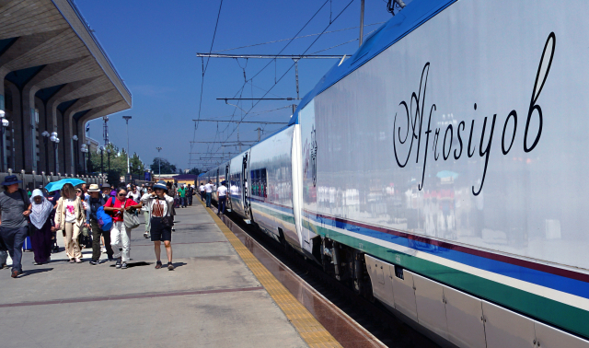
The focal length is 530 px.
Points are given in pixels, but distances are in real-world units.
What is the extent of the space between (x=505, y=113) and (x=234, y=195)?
2036 centimetres

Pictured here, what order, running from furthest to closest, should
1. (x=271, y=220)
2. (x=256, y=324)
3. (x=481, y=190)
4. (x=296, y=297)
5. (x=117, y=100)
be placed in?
1. (x=117, y=100)
2. (x=271, y=220)
3. (x=296, y=297)
4. (x=256, y=324)
5. (x=481, y=190)

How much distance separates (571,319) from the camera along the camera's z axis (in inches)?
98.9

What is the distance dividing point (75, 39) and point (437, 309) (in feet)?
95.9

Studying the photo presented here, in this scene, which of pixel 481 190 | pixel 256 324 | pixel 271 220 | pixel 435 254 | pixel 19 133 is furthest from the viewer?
pixel 19 133

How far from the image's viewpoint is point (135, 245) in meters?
13.8

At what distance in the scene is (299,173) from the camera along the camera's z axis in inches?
367

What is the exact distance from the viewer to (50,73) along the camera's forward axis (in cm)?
3416

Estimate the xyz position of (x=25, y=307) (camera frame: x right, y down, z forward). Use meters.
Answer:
(-3.46, 1.71, 6.88)

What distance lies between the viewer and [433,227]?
3895mm

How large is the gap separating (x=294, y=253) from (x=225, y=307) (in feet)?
19.0

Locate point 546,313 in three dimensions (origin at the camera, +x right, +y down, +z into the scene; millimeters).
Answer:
(1259, 698, 2676)

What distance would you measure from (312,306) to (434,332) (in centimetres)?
312

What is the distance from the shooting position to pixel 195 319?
6.11 metres

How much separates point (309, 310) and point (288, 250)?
598 cm

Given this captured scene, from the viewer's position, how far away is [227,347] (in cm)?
510

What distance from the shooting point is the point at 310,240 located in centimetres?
845

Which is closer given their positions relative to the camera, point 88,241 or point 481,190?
point 481,190

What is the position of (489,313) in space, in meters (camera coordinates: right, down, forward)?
(1.17, 0.84, 3.22)

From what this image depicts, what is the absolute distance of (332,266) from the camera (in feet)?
26.3

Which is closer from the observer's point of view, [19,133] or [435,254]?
[435,254]

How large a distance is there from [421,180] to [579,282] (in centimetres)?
178

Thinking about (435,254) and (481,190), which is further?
(435,254)
